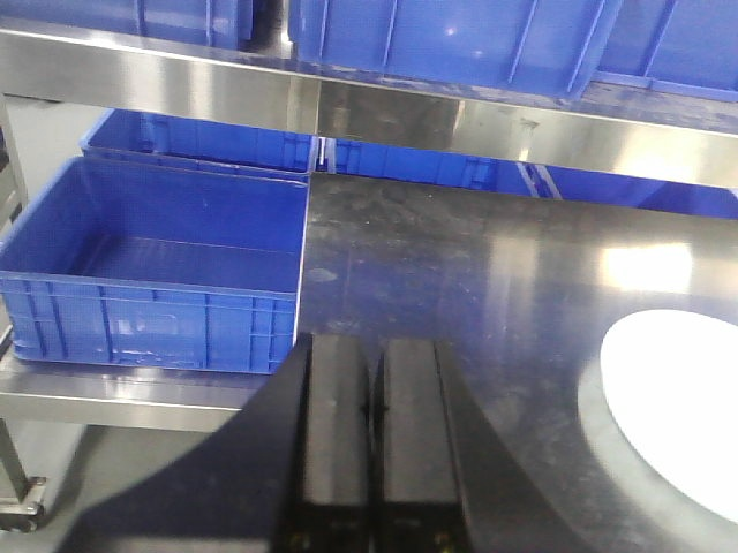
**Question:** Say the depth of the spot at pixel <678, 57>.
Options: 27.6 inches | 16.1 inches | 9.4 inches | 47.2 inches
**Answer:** 27.6 inches

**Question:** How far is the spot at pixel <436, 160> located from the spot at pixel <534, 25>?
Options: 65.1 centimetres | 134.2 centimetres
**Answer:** 65.1 centimetres

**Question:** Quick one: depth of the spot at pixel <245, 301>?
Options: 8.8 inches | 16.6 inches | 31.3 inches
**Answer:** 31.3 inches

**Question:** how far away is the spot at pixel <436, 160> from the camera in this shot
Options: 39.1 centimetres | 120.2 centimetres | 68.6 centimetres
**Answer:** 120.2 centimetres

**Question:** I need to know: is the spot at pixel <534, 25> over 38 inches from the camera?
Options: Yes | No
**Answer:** No

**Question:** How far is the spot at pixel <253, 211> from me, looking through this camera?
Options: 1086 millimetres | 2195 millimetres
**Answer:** 1086 millimetres

